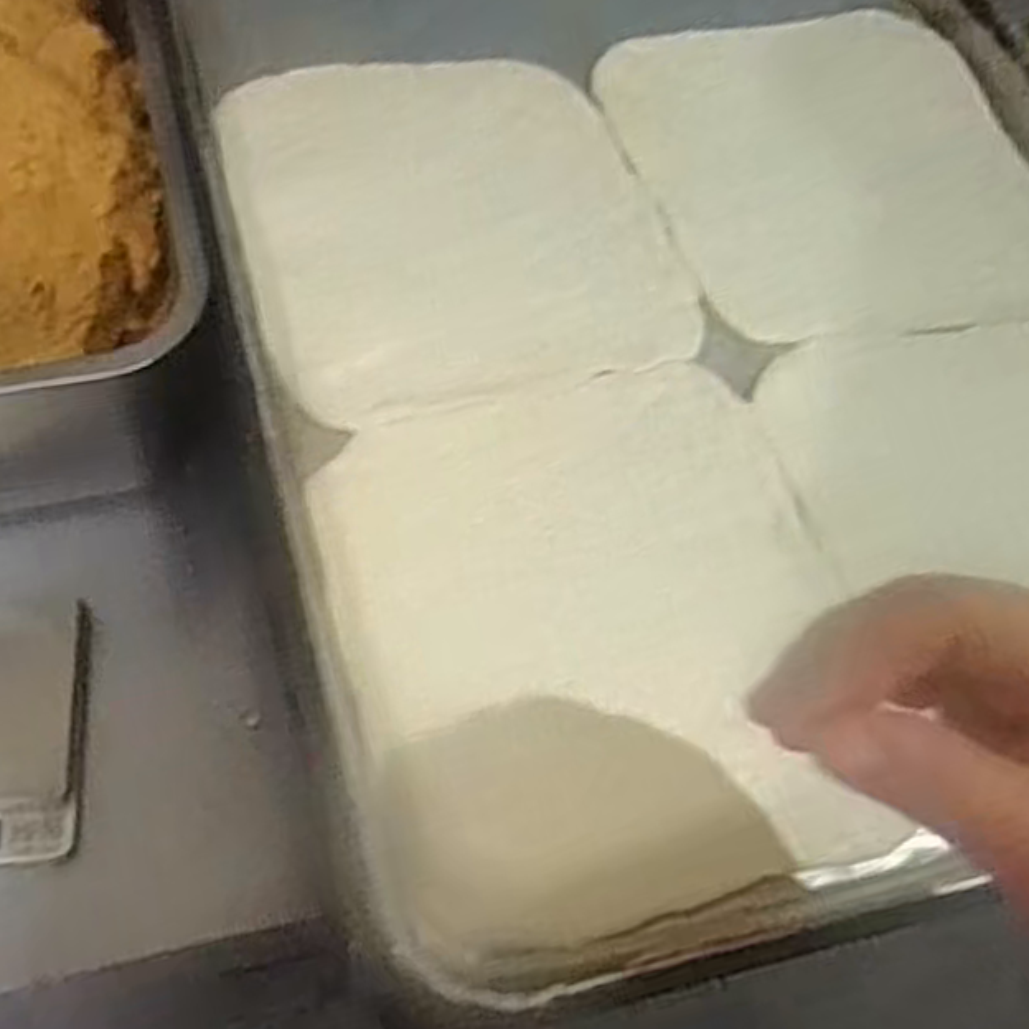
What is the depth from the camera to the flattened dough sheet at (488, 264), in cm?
49.2
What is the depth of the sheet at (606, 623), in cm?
39.8
